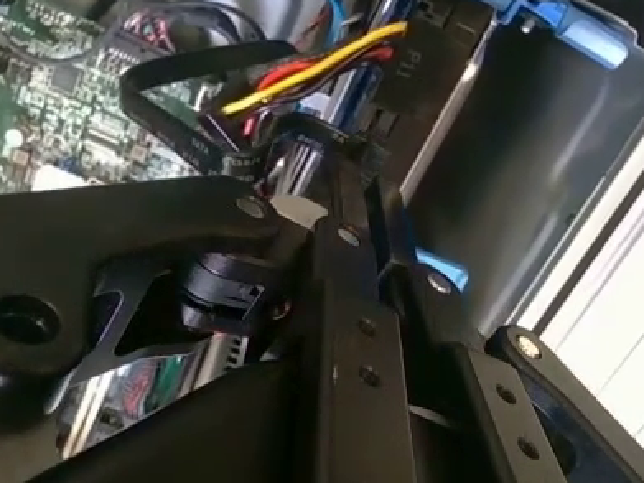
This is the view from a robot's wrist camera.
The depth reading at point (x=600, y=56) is 15.2 cm.
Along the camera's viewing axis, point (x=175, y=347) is 10.9 cm out.
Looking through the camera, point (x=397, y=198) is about 14.4 cm away.
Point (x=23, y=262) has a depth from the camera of 7.6 cm.
